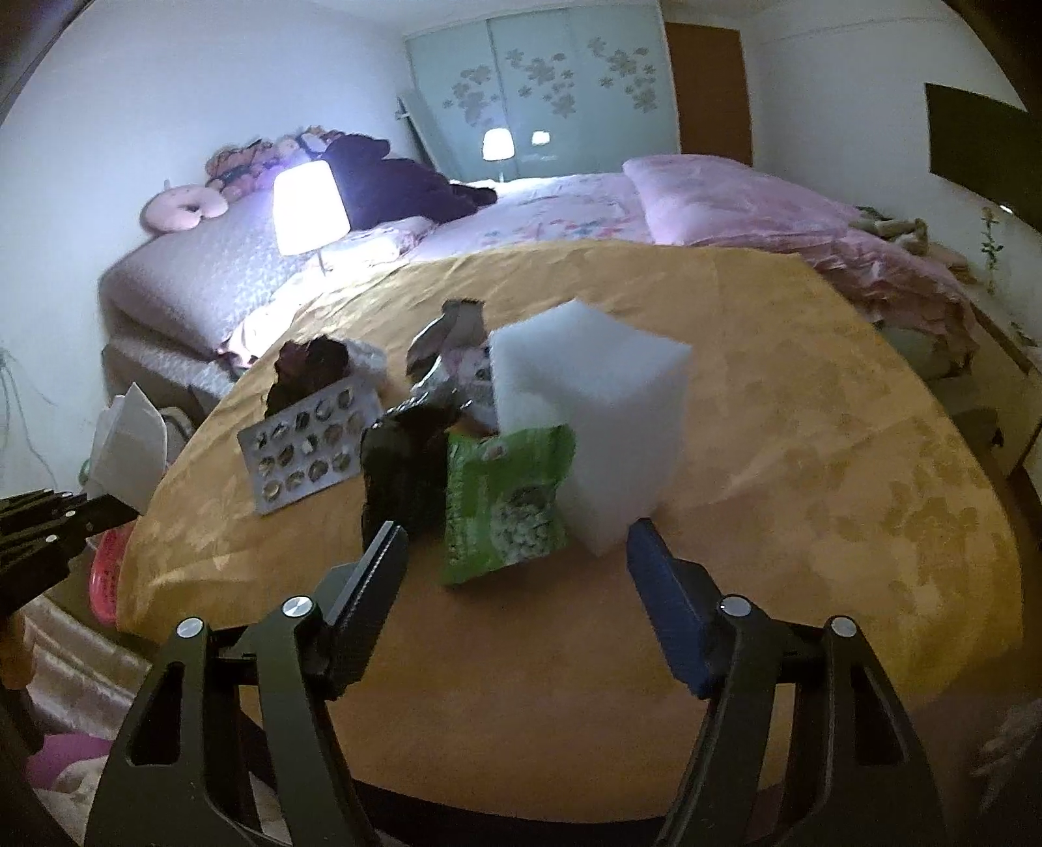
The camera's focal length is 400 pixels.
If the white foam block at x=600, y=424 is tapped gently on its left side as the camera sees it, so it shifts a bit, are the black crumpled wrapper at x=404, y=456 and the white foam block at x=600, y=424 closer together or further apart afterwards? Format: JSON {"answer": "further apart"}
If this picture were rotated 180 degrees, would the black crumpled wrapper at x=404, y=456 end up to the left or right of the white foam block at x=600, y=424? Format: JSON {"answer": "right"}
If a fog effect that thickens with distance were added to this image, which of the dark red wrapper at x=309, y=364 or the white foam block at x=600, y=424 would look more washed out? Format: JSON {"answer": "the dark red wrapper"}
Of the right or left border of the picture, which does the blister pack at x=305, y=444 sit nearer to? Format: JSON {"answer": "left"}
When adding a border on one side to centre the dark red wrapper at x=309, y=364, which side gets the border, right or left? Format: JSON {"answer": "left"}
